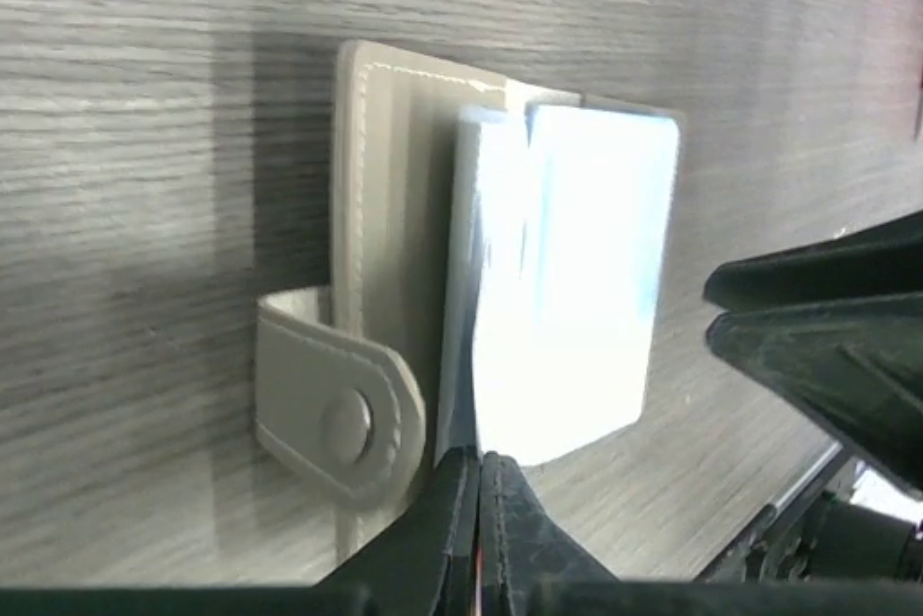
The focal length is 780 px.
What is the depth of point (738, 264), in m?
0.242
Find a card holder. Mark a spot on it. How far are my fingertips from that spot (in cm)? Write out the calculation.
Where the fingertips would meet: at (471, 464), depth ≈ 14.9 cm
Card holder: at (338, 388), depth ≈ 13.0 cm
Ahead = object depth - fingertip depth = 13.0 - 14.9 = -1.9 cm
Right of the fingertips ≈ -2.2 cm
Down from the fingertips ≈ -1.5 cm
Total distance = √(ahead² + right² + down²) = √((-1.9)² + (-2.2)² + (-1.5)²) = 3.3 cm
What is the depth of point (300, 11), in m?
0.139
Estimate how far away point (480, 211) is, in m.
0.151
